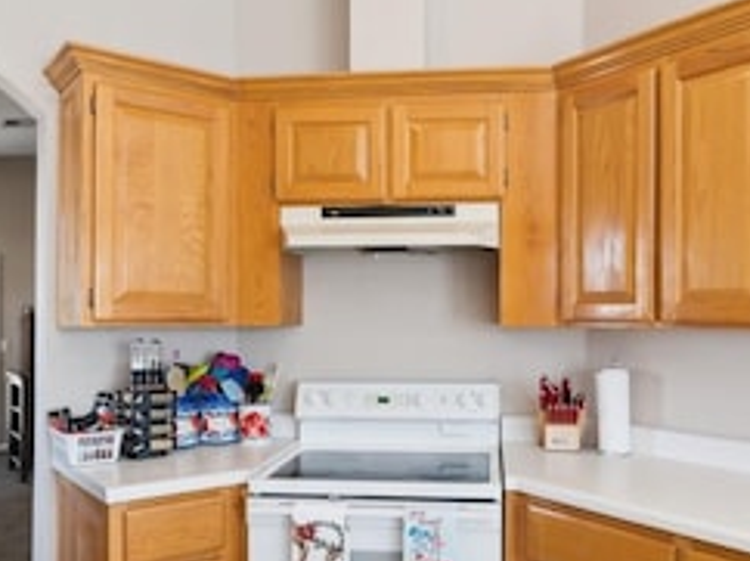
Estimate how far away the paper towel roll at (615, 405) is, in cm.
253.9
